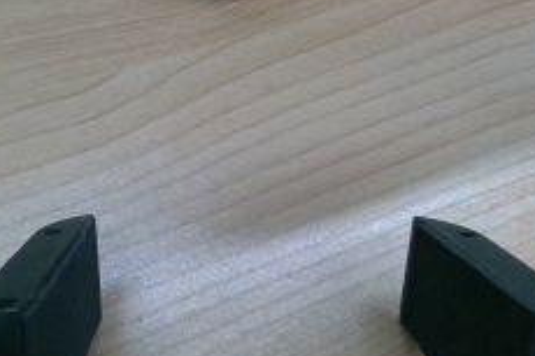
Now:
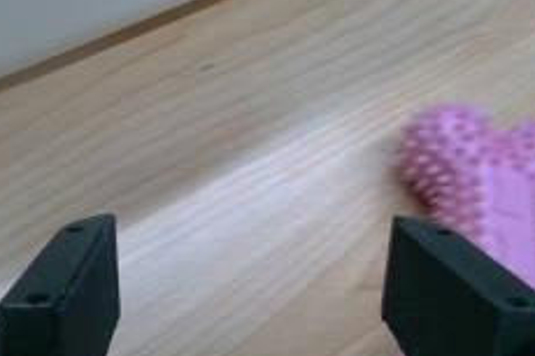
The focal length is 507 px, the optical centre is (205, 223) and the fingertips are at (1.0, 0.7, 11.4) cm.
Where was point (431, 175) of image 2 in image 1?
out of view
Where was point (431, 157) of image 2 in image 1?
out of view
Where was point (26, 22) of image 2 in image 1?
out of view
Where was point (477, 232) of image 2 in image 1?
out of view
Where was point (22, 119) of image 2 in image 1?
[373, 14]
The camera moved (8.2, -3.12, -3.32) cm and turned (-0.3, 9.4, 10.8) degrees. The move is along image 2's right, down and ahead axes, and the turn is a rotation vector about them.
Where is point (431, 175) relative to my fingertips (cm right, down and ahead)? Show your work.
In image 1: out of view, so can't triangulate
Depth ~ 17.1 cm
Right of the camera = (x - centre x) * depth / focal length = (431 - 205) * 17.1 / 507 = 7.6 cm
Down from the camera = (y - centre y) * depth / focal length = (175 - 223) * 17.1 / 507 = -1.6 cm
Offset = (right, down, depth) - fingertips = (7.6, -1.6, 17.1) - (1.0, 0.7, 11.4) = (6.6, -2.3, 5.7) cm
Is that point where the fingertips would close? no
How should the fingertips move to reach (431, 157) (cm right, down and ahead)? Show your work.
In image 1: out of view, so can't triangulate
Depth ~ 16.9 cm
Right of the camera = (x - centre x) * depth / focal length = (431 - 205) * 16.9 / 507 = 7.5 cm
Down from the camera = (y - centre y) * depth / focal length = (157 - 223) * 16.9 / 507 = -2.2 cm
Offset = (right, down, depth) - fingertips = (7.5, -2.2, 16.9) - (1.0, 0.7, 11.4) = (6.5, -2.9, 5.5) cm
Is that point where the fingertips would close? no
